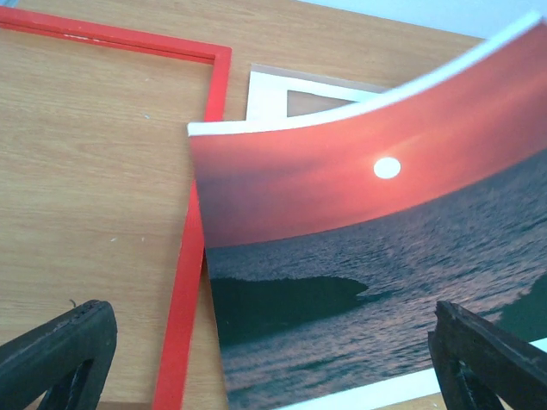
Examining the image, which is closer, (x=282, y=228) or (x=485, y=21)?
(x=282, y=228)

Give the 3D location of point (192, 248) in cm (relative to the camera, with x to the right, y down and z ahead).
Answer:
(-7.3, 3.9, 30.4)

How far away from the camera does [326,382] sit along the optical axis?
0.265 metres

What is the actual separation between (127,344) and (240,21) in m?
0.464

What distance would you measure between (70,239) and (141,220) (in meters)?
0.063

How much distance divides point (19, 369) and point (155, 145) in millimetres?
330

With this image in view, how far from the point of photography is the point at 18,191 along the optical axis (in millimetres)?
312

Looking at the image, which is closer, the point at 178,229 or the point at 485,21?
the point at 178,229

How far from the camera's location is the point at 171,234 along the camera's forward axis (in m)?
0.318

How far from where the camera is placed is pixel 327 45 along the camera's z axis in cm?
51.7

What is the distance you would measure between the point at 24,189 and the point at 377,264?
1.150 feet

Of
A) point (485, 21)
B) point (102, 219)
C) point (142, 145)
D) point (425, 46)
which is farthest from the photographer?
point (485, 21)

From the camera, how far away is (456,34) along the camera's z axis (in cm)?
60.1

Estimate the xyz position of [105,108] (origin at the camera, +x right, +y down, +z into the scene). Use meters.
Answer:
(-0.191, -0.109, 0.377)

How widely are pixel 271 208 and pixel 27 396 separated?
28.9cm

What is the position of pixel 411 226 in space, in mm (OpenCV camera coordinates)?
(151, 24, 370)

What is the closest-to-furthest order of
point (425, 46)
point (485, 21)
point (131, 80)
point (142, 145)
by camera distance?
point (142, 145) → point (131, 80) → point (425, 46) → point (485, 21)

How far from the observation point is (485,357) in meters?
0.071

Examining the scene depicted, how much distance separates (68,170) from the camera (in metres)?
0.333

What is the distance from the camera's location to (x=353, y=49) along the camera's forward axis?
20.60 inches

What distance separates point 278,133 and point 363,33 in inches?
11.57

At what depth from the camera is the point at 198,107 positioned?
15.86 inches

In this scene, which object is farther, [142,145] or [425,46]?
[425,46]
